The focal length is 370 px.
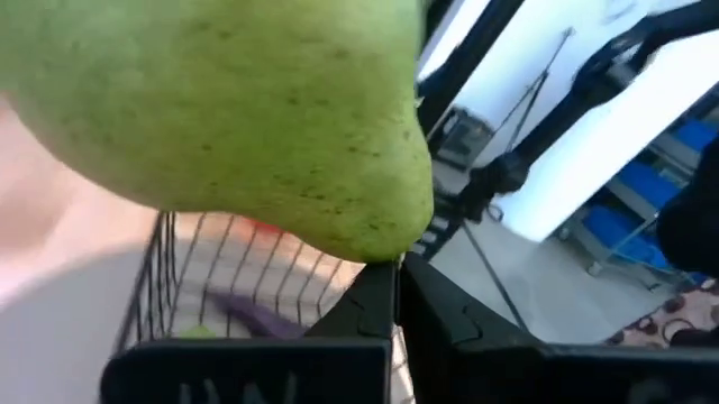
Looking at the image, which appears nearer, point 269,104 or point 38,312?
point 269,104

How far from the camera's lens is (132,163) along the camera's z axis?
0.274 feet

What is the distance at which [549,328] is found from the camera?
2.533 m

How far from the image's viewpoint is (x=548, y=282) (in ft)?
10.360

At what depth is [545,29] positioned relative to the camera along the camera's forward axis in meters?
3.357

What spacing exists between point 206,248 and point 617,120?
12.204ft

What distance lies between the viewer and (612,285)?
12.851ft

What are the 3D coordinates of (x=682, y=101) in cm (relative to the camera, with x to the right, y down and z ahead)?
(259.8, -85.2, 292.5)

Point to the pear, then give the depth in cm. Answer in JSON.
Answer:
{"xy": [225, 107], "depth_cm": 7.8}

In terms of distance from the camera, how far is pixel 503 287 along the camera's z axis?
265.9 centimetres

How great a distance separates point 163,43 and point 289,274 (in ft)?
1.298

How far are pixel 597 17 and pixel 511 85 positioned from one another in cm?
88.2

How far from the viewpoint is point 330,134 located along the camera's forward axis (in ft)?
0.273

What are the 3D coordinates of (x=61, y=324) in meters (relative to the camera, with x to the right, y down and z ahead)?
(-0.240, 0.094, 0.285)

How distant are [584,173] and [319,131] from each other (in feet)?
12.991

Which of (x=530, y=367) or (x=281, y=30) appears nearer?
(x=530, y=367)

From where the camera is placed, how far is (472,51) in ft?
2.007

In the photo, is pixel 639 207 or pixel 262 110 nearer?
pixel 262 110
